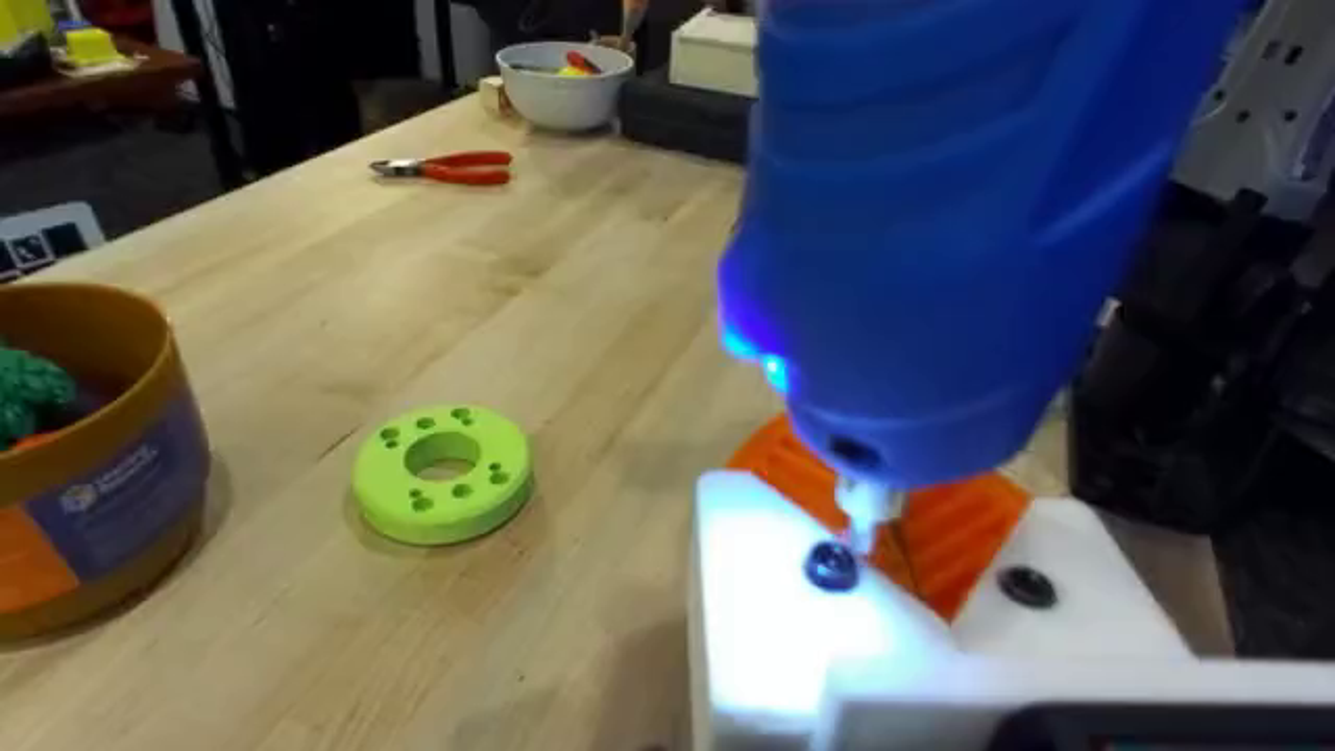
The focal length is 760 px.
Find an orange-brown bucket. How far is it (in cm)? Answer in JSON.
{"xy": [84, 459], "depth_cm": 27.8}
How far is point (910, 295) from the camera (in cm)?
9.6
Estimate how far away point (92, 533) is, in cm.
29.5
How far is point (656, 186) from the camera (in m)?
0.749
